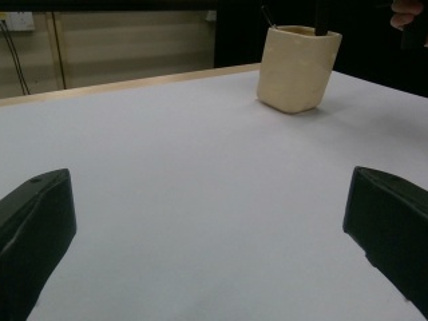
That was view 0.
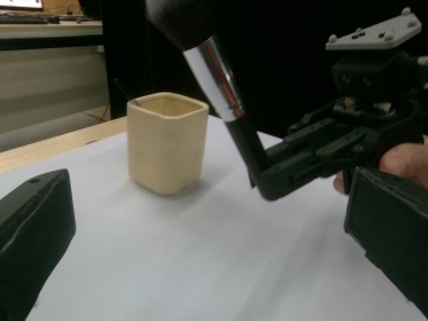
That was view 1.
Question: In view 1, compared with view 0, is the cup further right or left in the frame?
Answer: Left

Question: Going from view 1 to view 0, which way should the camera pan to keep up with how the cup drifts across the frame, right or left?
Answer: Right

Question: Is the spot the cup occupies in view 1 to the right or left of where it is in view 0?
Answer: Left

